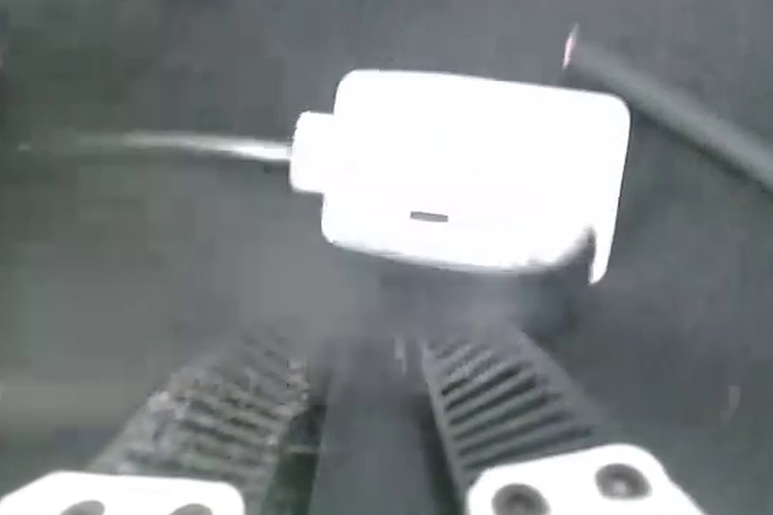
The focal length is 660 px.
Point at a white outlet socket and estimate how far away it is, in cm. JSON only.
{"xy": [463, 168], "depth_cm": 11.6}
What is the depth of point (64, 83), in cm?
12.4
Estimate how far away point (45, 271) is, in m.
0.13
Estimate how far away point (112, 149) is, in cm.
12.6
